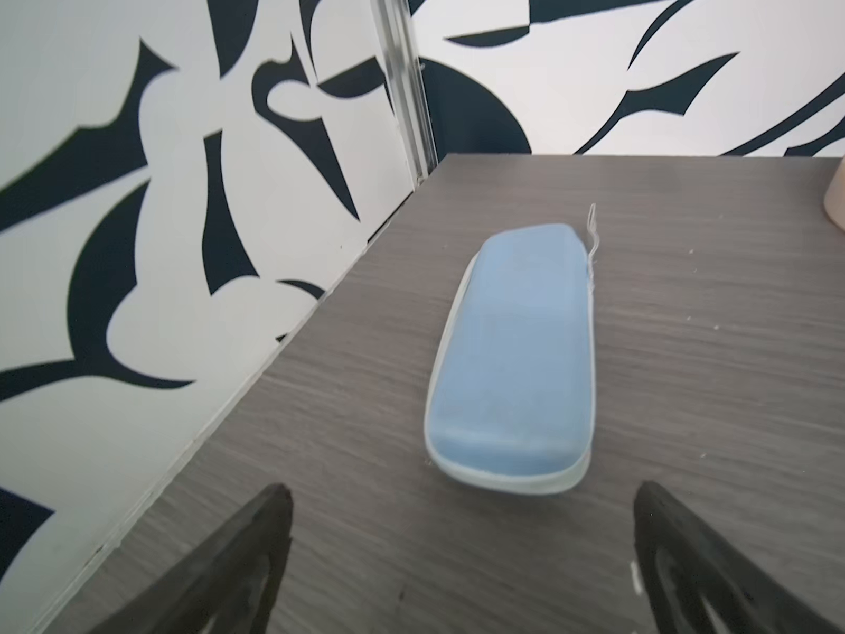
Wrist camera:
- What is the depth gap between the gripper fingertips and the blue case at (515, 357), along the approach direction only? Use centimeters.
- ~8.4 cm
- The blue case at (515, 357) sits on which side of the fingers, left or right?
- Right
